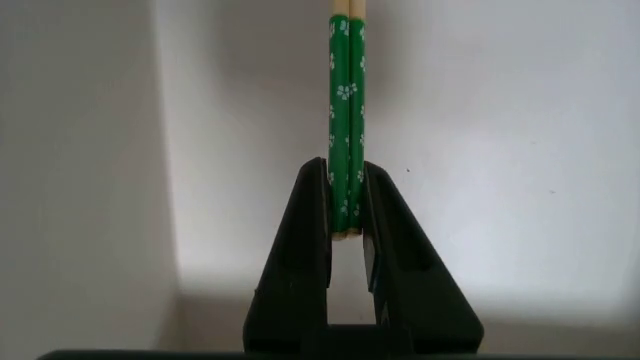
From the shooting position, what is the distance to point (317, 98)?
0.599 ft

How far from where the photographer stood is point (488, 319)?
9.16 inches

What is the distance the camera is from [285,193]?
20.8 centimetres
